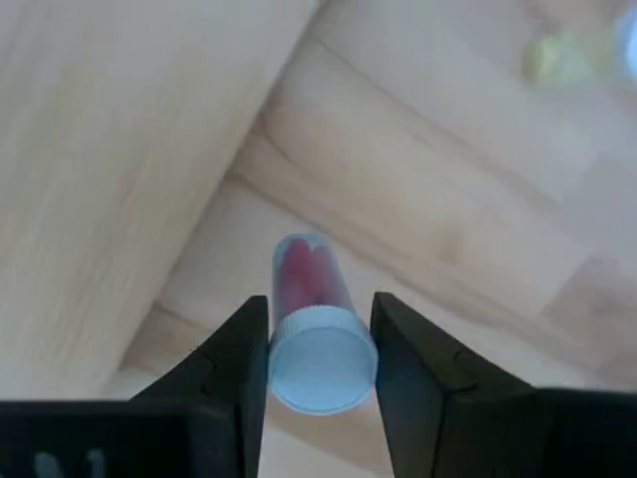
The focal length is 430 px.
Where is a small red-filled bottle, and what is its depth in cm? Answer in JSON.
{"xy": [308, 312], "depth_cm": 9.5}
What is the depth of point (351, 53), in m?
0.190
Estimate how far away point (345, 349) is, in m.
0.092
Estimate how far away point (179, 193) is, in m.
0.162
